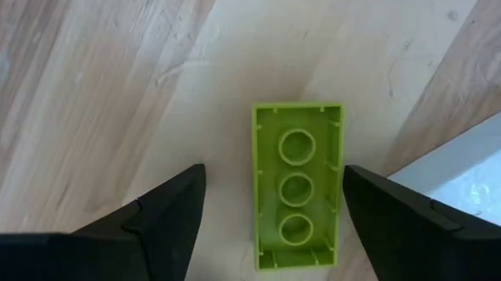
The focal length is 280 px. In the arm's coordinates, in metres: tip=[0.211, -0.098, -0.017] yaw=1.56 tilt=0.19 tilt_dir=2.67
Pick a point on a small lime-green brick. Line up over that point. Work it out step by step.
Small lime-green brick: at (296, 186)
Going straight down, the gripper lands at: (279, 178)
Error right in the picture ≈ 0.004 m
Error up in the picture ≈ 0.002 m
Picture right, in the arm's axes = (cos(yaw), sin(yaw)) = (cos(1.56), sin(1.56)) = (0.011, 1.000)
Picture up, in the arm's axes = (-sin(yaw), cos(yaw)) = (-1.000, 0.011)
Move = error right · picture right + error up · picture up = 0.004 · (0.011, 1.000) + 0.002 · (-1.000, 0.011) = (-0.002, 0.004) m
Goal = tip + move = (0.211, -0.098) + (-0.002, 0.004) = (0.209, -0.094) m
Distance to move = √((-0.002)² + 0.004²) = 0.004 m
Already lined up (within 0.02 m)? 0.004 < 0.02, so yes
